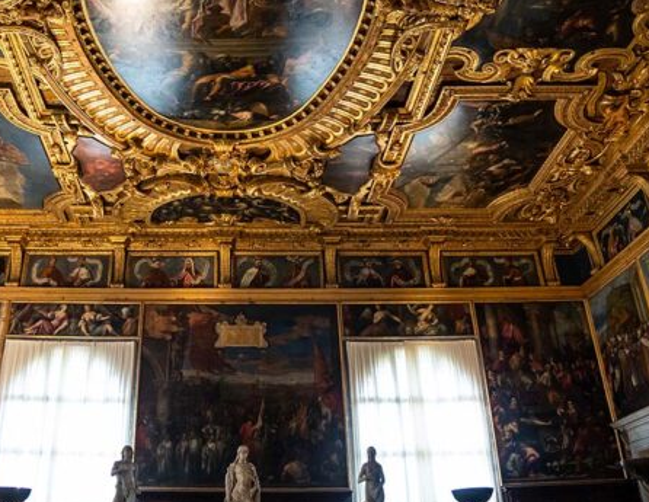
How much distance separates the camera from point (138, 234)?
53.8 ft

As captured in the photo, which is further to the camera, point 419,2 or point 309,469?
point 309,469

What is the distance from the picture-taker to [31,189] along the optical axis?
14.7m

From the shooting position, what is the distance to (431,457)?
1532 cm

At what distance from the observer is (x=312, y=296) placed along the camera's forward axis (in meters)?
16.4

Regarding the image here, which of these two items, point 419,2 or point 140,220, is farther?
point 140,220

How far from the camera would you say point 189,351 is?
15.6 metres

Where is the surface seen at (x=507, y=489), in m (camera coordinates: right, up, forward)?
(3.59, -4.73, 15.16)

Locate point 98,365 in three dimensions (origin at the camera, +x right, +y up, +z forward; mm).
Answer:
(-4927, -2499, 15215)

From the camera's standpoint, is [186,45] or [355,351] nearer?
[186,45]

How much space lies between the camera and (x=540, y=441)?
617 inches

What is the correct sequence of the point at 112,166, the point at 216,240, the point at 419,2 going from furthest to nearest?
the point at 216,240 > the point at 112,166 > the point at 419,2

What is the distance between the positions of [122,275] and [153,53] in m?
6.66

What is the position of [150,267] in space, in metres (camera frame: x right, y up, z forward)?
(-4.07, -0.37, 16.34)

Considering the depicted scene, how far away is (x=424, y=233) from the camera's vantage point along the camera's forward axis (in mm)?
17076

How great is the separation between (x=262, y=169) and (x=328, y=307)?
12.6ft

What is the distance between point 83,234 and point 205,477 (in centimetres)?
611

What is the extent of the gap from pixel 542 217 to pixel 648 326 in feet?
10.9

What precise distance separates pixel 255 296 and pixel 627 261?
7835 millimetres

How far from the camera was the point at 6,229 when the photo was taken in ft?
52.2

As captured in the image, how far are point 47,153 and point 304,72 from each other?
5.50 meters

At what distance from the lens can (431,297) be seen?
16743 millimetres

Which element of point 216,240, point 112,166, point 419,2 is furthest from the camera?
point 216,240
